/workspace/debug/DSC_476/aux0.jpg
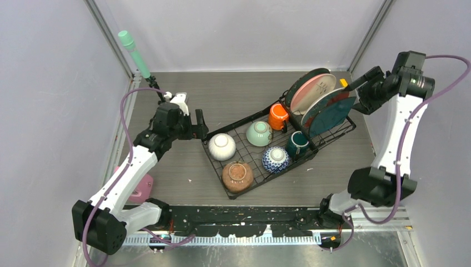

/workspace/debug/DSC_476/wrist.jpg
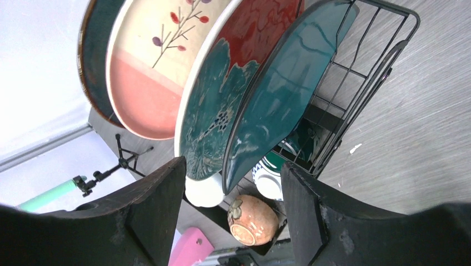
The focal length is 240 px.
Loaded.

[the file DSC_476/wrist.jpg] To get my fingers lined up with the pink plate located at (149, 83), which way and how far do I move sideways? 8.4 cm left
